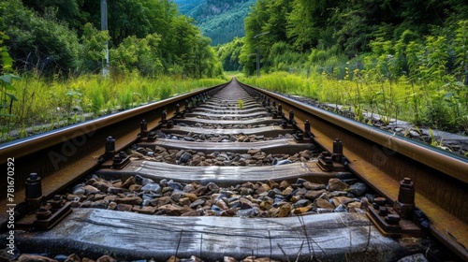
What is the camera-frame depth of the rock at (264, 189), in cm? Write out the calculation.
Opposite edges: (256, 189), (270, 189)
Actual size parallel to the image plane ≈ 8.5 cm
Size in the image = 270 − 256 = 14 px
Focal length ≈ 360 px
Depth = focal length × actual size / size in the image = 360 × 8.5 / 14 = 218.6 cm
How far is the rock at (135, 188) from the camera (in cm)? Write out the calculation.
Opposite edges: (128, 187), (141, 187)
Actual size parallel to the image plane ≈ 7.9 cm
Size in the image = 141 − 128 = 13 px
Depth = focal length × actual size / size in the image = 360 × 7.9 / 13 = 218.8 cm
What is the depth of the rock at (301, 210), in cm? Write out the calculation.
Opposite edges: (292, 211), (311, 208)
Actual size parallel to the image plane ≈ 10.0 cm
Size in the image = √((311 − 292)² + (211 − 208)²) = 19 px
Depth = focal length × actual size / size in the image = 360 × 10.0 / 19 = 189.5 cm
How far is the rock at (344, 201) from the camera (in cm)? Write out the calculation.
Opposite edges: (333, 202), (354, 199)
Actual size parallel to the image plane ≈ 11.2 cm
Size in the image = √((354 − 333)² + (202 − 199)²) = 21 px
Depth = focal length × actual size / size in the image = 360 × 11.2 / 21 = 192.0 cm
